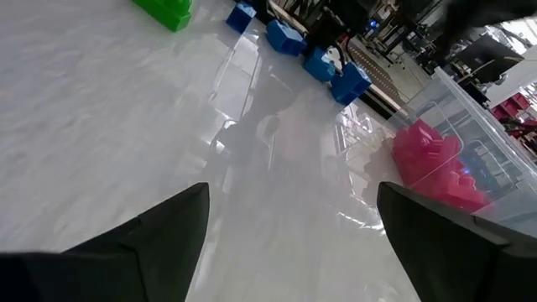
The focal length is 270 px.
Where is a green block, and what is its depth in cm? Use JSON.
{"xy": [170, 15], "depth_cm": 32.8}
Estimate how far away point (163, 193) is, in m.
0.200
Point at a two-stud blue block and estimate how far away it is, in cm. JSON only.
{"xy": [351, 84], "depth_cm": 49.4}
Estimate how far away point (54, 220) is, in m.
0.151
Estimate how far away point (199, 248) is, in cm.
9.5
